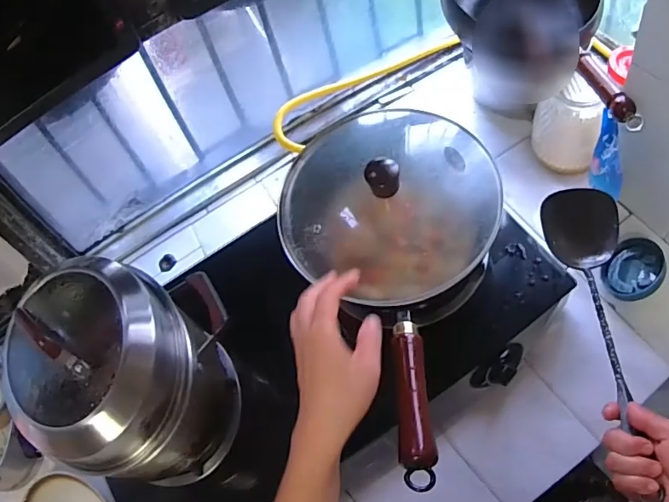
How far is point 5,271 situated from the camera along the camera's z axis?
2.507 ft

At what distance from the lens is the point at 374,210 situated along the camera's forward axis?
2.073ft

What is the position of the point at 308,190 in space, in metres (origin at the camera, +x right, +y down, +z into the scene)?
(-0.032, -0.072, 0.624)

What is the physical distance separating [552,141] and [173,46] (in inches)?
249.98

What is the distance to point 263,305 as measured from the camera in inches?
33.03

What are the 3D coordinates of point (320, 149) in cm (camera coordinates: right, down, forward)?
(-1.8, -12.3, 63.1)

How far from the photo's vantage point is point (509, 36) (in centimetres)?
76.6

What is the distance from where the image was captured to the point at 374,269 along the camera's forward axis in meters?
0.641

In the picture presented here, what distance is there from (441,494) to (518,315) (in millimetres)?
252

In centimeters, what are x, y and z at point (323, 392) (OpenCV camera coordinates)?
(-1.2, 11.2, 40.6)

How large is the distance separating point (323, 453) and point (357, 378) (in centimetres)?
6.9

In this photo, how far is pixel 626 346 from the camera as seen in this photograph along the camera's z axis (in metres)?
0.635

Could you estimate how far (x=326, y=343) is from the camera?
0.419 metres

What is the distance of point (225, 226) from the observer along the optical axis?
2.877 feet

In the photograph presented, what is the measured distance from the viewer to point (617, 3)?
2.599ft
